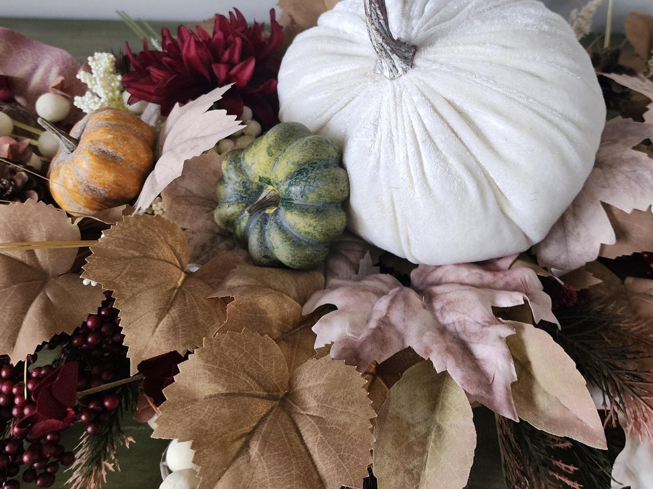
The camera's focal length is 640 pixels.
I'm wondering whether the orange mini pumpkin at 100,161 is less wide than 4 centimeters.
no

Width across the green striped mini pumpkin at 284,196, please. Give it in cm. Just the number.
8.2

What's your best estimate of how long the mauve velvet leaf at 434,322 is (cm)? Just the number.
13.2

